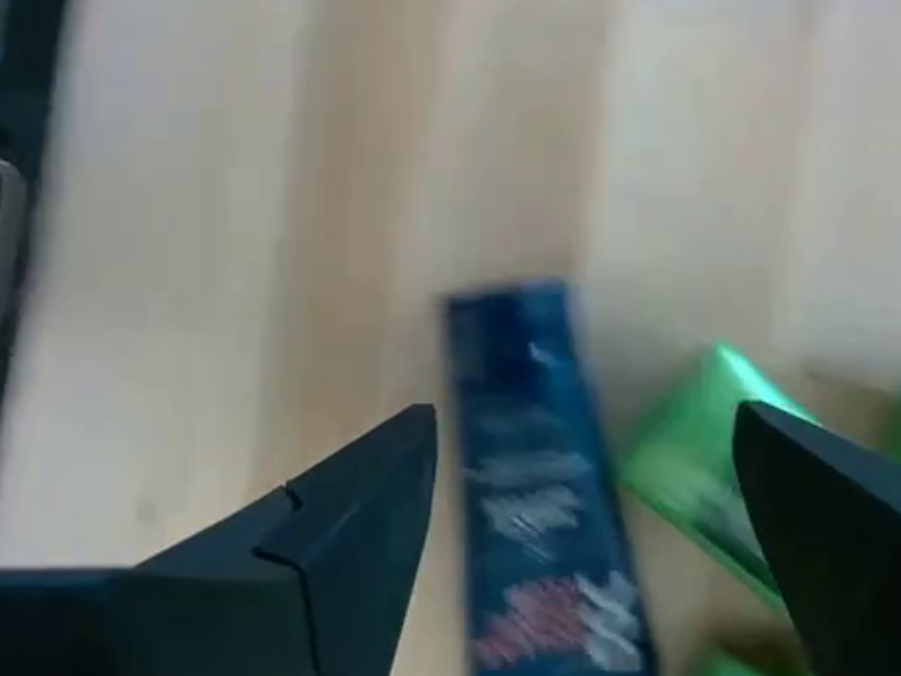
Interpolating halfway from the green bottles located at (702, 451) toward the tube, is the new point to the left or right of where you started?
Answer: Left.
A pointer held at the tube should indicate the green bottles located at (702, 451). Which way in the image does it aim horizontally, left or right?
Answer: Right.
